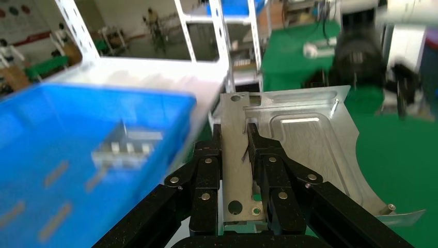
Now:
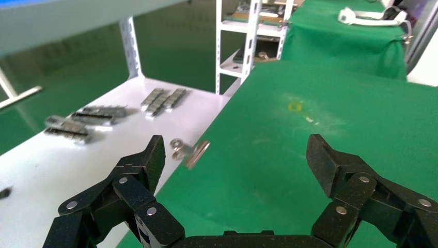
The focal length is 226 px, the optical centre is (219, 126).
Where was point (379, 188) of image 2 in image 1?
on the gripper
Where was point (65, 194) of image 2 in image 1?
out of view
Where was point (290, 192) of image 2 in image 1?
out of view
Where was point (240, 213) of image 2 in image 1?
out of view
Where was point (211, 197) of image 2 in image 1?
out of view
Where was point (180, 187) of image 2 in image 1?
out of view
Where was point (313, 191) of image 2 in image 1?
out of view
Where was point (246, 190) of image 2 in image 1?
out of view
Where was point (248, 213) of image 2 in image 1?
out of view
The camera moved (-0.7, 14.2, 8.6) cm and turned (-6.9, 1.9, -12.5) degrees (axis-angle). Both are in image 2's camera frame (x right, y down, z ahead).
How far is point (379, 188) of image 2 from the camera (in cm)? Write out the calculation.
Match in image 1: it moves with the camera, so can't triangulate
Depth by eye ≈ 10.5 cm
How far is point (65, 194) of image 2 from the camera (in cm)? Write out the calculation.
Match in image 1: out of view, so can't triangulate
Depth by eye ≈ 48.5 cm
